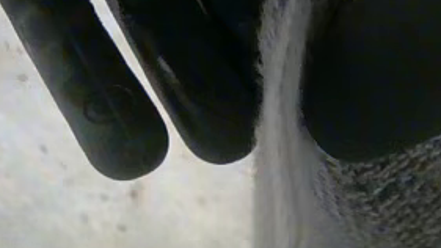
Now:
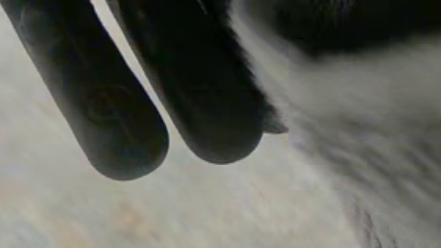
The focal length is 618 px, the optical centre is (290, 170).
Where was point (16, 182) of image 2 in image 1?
out of view
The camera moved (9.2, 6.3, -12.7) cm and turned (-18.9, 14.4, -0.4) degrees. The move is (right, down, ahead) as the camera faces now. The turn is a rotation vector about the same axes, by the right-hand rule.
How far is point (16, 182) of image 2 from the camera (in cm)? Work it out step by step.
Same point in image 1: out of view, so can't triangulate
Estimated depth ≈ 64.6 cm
